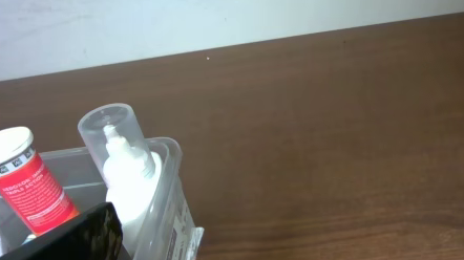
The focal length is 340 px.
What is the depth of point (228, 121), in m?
0.431
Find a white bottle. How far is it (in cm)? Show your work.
Position in the image: (131, 171)
Endpoints: (109, 190), (155, 191)
Size in pixels = sqrt((155 - 109)^2 + (191 - 190)^2) = 46 px
Actual size: about 2.6 cm
Depth = focal length * actual size / size in pixels = 340 * 2.6 / 46 = 19.2 cm
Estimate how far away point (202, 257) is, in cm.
27.5
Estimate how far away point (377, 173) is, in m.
0.325
